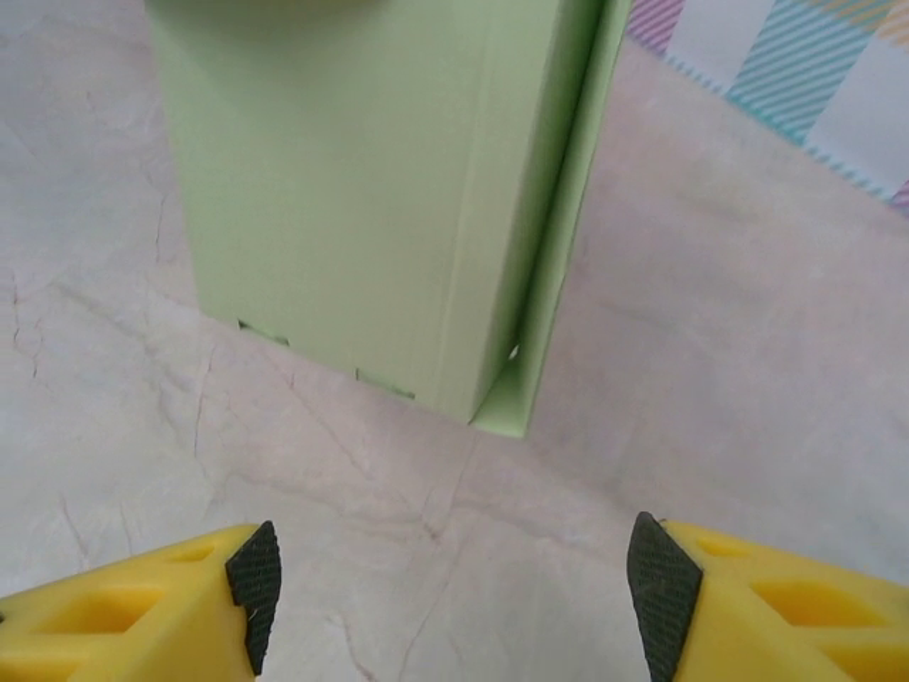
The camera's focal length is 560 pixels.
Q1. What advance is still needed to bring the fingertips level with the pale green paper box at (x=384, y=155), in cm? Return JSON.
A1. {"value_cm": 6.2}

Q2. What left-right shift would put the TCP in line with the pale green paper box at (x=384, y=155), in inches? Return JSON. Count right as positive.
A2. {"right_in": -0.6}

